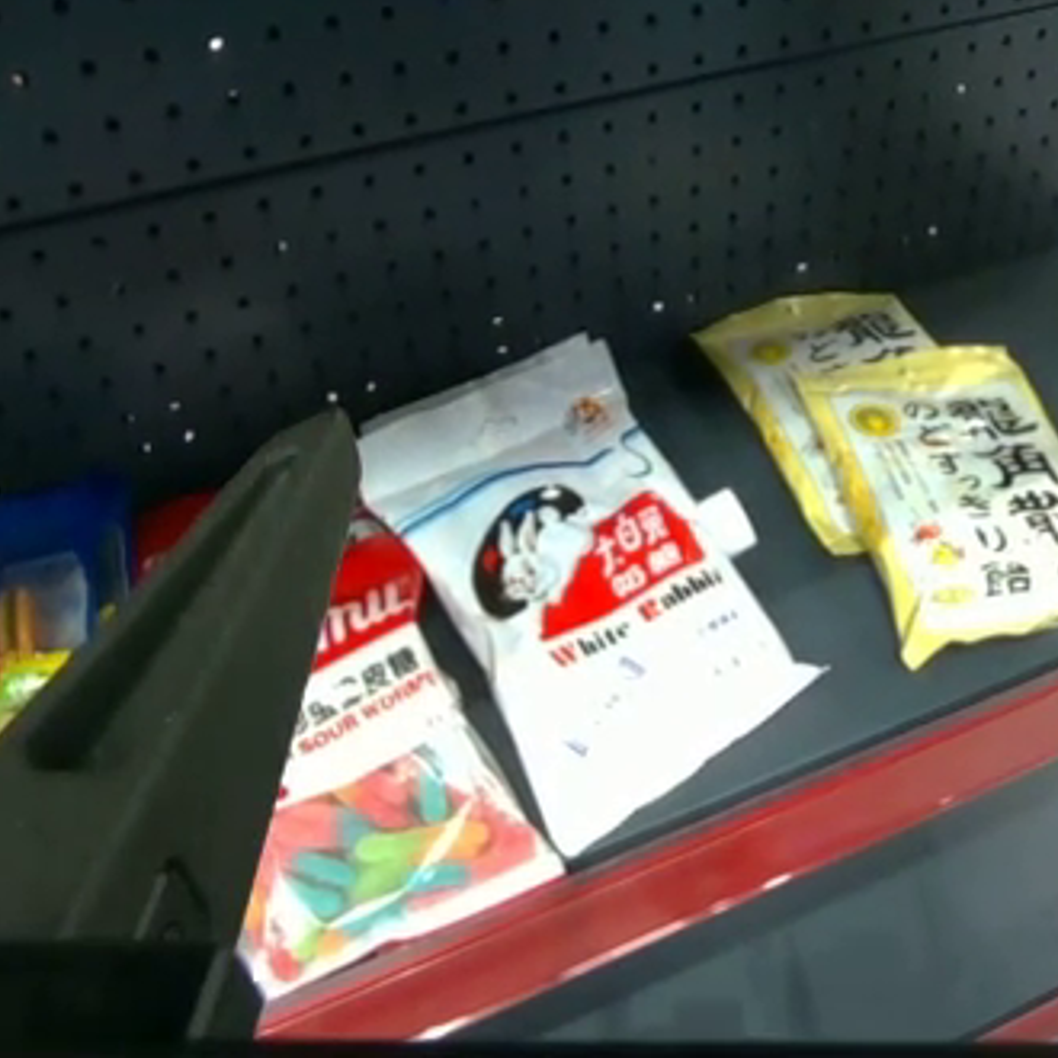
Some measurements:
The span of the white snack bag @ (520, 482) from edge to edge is twelve centimetres.
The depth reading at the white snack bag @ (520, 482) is fifty centimetres.
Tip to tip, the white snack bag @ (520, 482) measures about twenty-two centimetres.
